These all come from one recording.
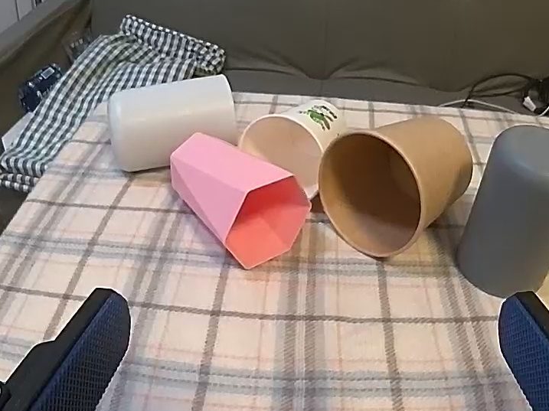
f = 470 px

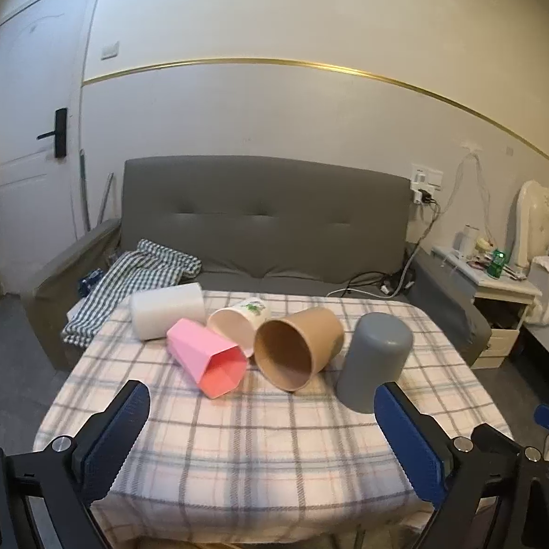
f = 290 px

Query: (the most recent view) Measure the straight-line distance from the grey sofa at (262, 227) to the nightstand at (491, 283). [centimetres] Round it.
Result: 92 centimetres
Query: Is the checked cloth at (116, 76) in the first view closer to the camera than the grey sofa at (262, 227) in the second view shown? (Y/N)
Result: Y
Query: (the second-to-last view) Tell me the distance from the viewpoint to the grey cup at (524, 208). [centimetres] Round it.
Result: 26 centimetres
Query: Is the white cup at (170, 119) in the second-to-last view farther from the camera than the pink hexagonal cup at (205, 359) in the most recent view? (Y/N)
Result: Y
